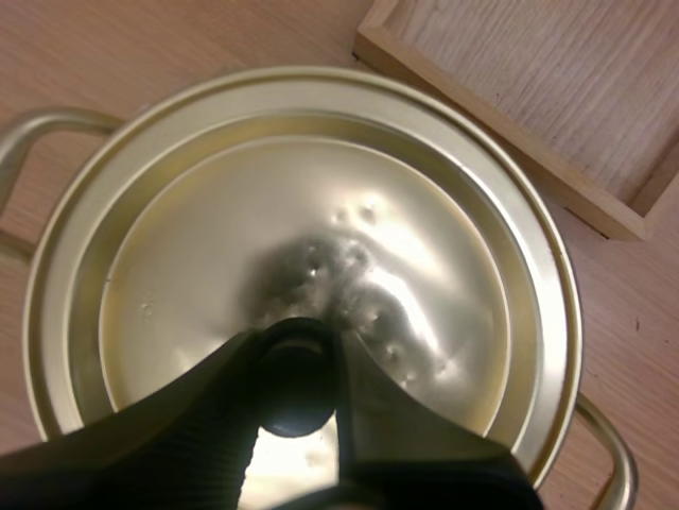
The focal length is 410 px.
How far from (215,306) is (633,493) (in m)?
0.25

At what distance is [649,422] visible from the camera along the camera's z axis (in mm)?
221

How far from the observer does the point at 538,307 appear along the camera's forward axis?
13.2cm

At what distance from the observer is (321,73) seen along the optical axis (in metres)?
0.12

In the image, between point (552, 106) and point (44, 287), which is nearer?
point (44, 287)

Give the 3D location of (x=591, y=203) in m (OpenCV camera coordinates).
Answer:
(0.110, -0.023, 0.184)

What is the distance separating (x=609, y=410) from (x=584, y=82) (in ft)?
0.56

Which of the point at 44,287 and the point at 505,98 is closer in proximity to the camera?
the point at 44,287

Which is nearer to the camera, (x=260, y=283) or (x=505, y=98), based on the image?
(x=260, y=283)

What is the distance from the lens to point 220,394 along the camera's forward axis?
0.302ft

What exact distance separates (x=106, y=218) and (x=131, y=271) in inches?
0.74

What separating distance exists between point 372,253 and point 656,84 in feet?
0.56

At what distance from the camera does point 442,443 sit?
0.202ft

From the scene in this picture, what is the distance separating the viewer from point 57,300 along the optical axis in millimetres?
126

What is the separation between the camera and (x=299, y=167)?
0.432 ft

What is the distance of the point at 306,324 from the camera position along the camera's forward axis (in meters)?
0.13

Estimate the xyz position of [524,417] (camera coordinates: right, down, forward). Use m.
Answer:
(0.058, 0.054, 0.135)
